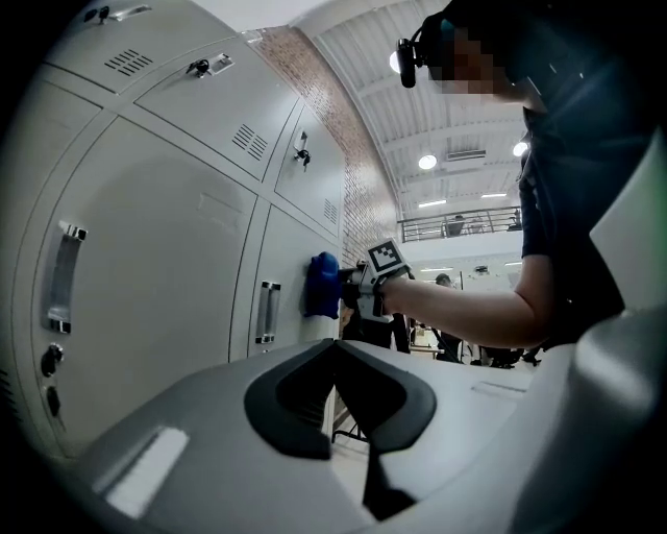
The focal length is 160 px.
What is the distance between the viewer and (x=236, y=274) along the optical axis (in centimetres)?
21.3

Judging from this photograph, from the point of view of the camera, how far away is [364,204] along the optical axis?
216.4 cm

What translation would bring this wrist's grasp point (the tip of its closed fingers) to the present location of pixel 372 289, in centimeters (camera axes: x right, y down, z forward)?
(6.5, -0.7, 18.2)

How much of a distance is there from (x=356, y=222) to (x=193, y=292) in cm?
182.1

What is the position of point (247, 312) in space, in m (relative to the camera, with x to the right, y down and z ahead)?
(-0.135, 0.074, 0.221)

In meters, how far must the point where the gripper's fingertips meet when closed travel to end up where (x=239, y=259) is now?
0.20

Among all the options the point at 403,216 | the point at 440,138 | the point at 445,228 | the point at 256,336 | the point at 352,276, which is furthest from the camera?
the point at 403,216

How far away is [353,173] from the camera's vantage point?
1.95 meters

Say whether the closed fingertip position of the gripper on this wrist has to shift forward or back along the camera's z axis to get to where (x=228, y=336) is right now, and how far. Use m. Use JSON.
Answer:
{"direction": "forward", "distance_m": 0.080}

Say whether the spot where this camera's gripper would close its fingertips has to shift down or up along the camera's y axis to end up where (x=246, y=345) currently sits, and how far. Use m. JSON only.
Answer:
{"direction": "down", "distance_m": 0.072}

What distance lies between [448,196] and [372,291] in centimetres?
631.5

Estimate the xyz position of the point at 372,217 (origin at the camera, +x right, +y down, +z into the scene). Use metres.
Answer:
(0.619, -0.770, 2.437)

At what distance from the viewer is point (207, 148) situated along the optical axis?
16.8cm

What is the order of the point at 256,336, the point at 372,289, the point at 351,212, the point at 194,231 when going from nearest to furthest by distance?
the point at 194,231 → the point at 256,336 → the point at 372,289 → the point at 351,212

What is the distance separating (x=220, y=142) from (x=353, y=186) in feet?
6.38

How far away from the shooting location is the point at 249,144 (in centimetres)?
23.3

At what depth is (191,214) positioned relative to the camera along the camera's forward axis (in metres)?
0.16

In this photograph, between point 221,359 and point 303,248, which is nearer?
point 221,359

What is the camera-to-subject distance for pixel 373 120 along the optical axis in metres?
3.04

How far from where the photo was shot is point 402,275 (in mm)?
302

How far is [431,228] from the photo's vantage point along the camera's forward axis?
4.61 m

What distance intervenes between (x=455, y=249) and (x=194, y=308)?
5.18m

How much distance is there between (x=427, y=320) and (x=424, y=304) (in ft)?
0.11

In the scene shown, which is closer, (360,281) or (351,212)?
(360,281)

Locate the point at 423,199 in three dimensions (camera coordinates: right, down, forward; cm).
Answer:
(318.0, -233.0, 492.1)

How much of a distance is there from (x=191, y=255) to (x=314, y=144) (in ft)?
1.56

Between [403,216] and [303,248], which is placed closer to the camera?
[303,248]
